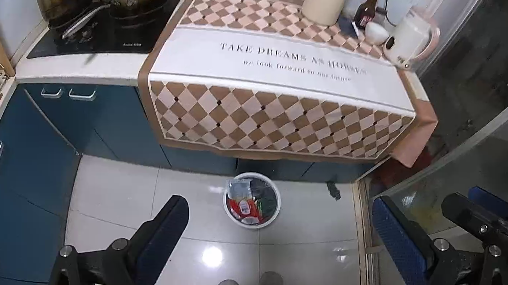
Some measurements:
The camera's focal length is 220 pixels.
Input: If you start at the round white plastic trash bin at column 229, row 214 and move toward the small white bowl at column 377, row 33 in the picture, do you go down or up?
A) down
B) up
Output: B)
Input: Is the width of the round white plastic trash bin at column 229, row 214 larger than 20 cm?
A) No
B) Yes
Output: B)
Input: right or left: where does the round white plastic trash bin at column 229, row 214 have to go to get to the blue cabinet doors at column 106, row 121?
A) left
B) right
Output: A)
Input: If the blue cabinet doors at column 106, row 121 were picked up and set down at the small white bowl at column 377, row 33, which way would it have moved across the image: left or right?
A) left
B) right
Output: B)
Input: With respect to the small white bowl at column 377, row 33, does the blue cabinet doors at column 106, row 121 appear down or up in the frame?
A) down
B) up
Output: A)
